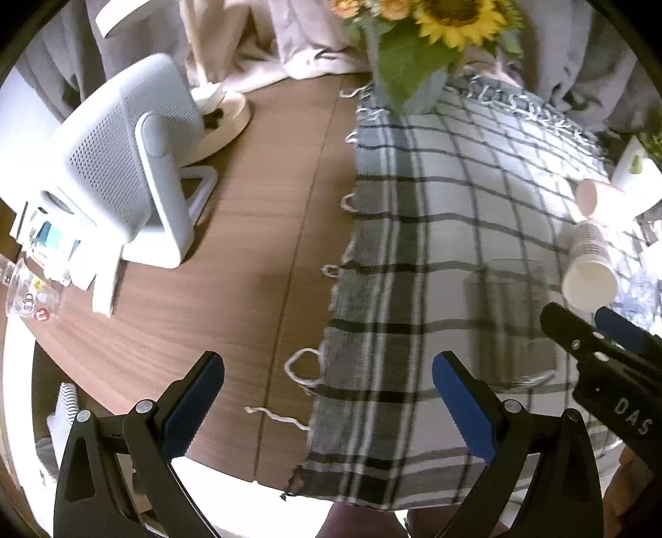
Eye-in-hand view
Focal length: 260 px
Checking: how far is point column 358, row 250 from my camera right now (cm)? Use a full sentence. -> Looking through the camera, point column 358, row 250 is about 22.0 cm away.
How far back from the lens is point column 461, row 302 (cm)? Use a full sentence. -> The camera sees point column 461, row 302 at a depth of 19.6 cm.
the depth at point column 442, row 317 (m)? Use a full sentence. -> Point column 442, row 317 is at a depth of 0.192 m.
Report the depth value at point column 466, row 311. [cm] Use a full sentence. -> Relative to the camera, point column 466, row 311 sits at a depth of 19.2 cm.
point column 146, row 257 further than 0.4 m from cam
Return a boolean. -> false
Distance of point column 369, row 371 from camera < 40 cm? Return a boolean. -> true
